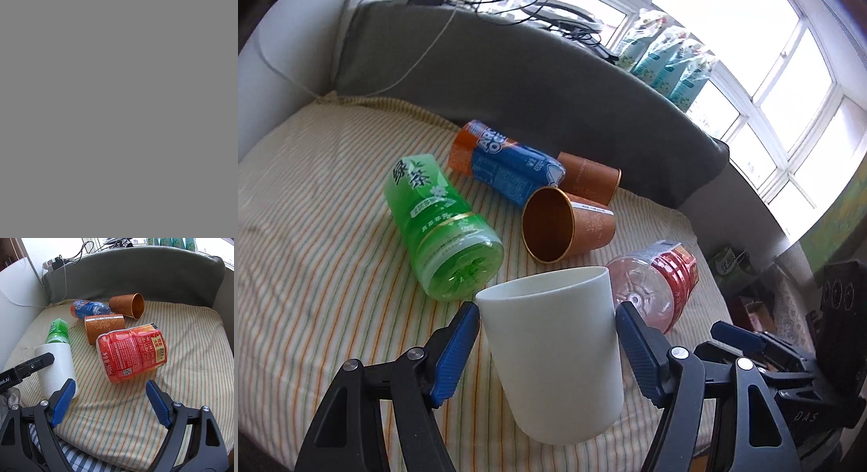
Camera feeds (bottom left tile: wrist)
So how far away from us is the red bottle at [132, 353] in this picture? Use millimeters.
145 millimeters

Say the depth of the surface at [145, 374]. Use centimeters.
19.6 centimeters

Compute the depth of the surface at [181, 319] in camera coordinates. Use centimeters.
25.7 centimeters

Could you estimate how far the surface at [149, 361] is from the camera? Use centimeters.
15.2 centimeters

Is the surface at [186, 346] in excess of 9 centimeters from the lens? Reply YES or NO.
YES

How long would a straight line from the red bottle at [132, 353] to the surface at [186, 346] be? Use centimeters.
15.0 centimeters

